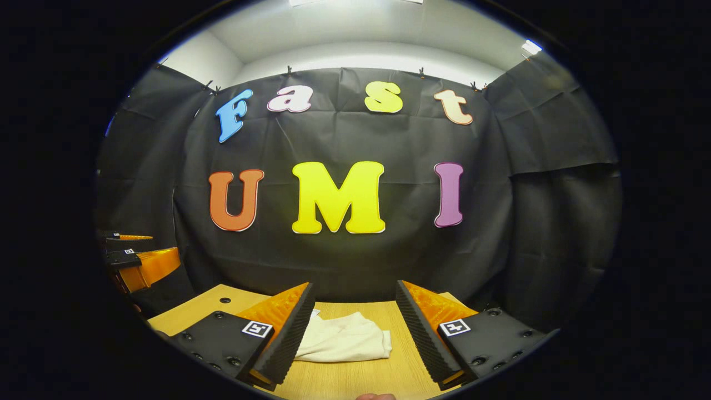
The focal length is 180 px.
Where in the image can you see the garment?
(344, 341)

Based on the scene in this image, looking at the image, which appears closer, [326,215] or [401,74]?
[326,215]

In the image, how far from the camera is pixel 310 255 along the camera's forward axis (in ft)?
2.19

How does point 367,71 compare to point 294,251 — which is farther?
point 367,71

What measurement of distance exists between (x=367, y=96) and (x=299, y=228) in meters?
0.84

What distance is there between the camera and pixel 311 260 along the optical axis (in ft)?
2.18

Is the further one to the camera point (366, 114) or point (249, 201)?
point (366, 114)

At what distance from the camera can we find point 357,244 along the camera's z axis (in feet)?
2.20

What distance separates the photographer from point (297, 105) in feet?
2.45

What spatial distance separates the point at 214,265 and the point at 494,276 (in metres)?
1.47

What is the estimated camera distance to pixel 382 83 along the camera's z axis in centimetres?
82.6

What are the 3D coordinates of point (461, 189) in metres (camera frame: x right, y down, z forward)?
(0.492, -0.081, 0.726)

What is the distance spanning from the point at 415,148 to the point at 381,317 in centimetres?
82.5

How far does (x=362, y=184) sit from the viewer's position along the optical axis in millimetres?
698

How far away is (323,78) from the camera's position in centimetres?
77.8

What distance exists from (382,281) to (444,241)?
33.4cm

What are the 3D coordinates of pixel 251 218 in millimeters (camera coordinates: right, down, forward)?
(-448, 66, 667)

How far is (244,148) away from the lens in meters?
0.69
